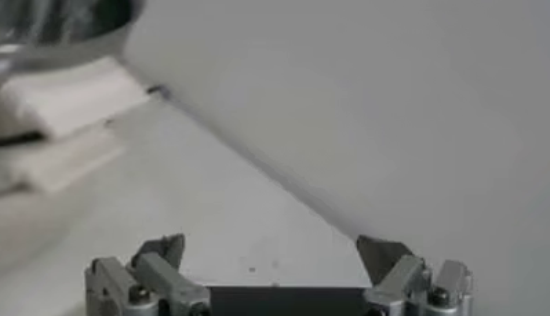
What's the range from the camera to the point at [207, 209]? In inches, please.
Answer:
Roughly 19 inches from the viewpoint.
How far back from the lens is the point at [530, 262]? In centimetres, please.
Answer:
Around 52 centimetres.
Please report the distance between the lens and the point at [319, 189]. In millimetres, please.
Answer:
I'd say 596 millimetres.
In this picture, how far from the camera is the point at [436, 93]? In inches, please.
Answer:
Maybe 20 inches.
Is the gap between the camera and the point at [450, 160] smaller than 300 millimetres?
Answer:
No.
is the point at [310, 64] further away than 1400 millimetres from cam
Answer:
No.
